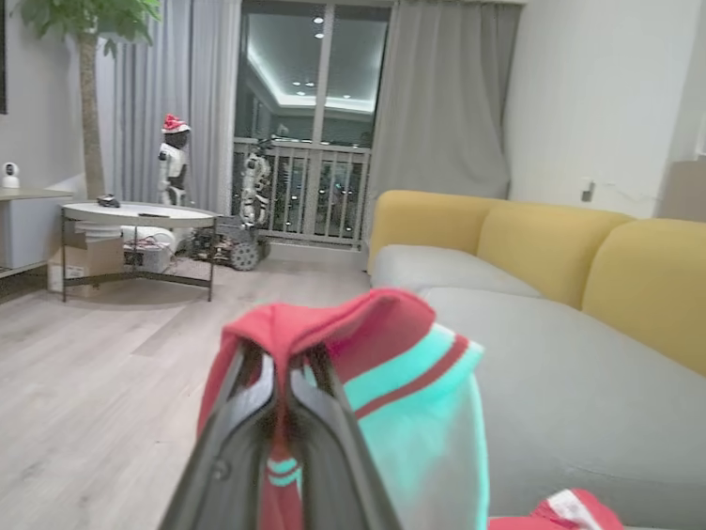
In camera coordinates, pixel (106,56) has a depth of 320.4 centimeters.
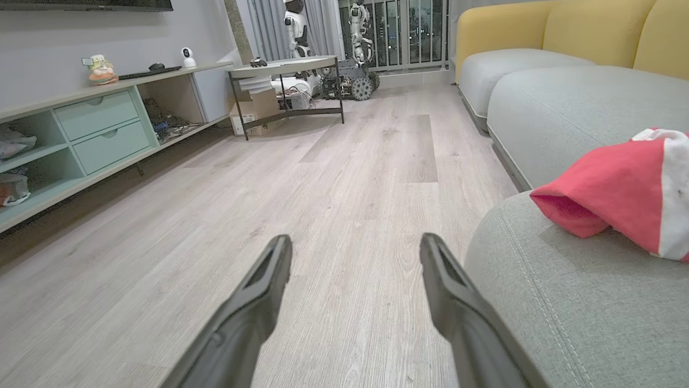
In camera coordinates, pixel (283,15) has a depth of 349.2 centimeters.
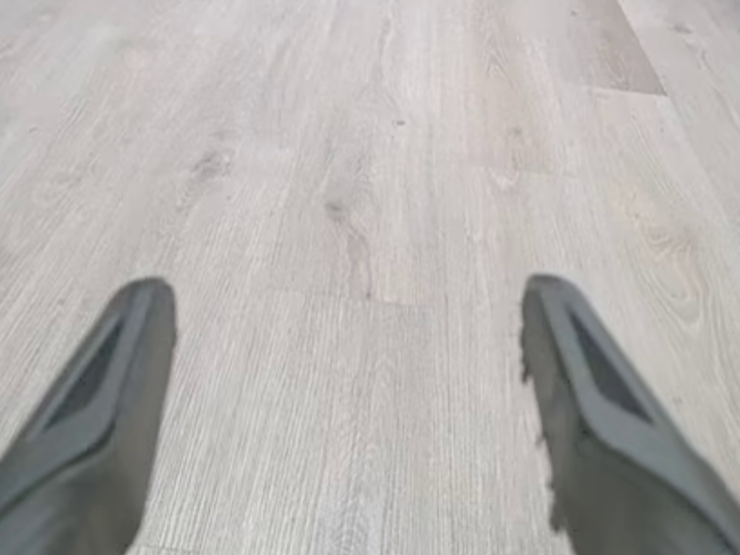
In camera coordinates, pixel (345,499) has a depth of 70.8 centimeters.
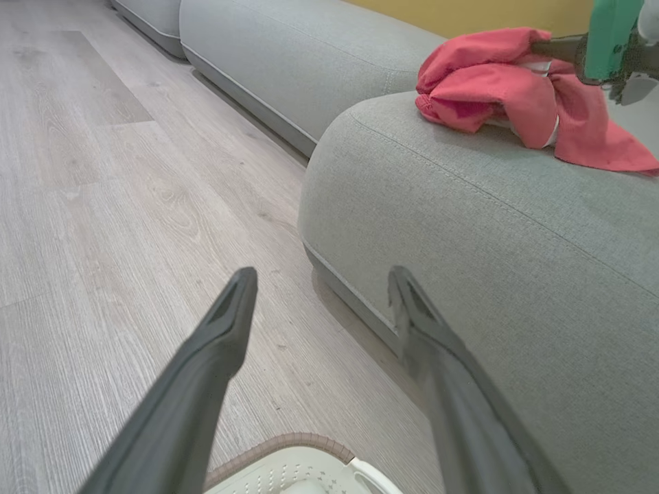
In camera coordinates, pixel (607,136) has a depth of 36.2 centimeters.
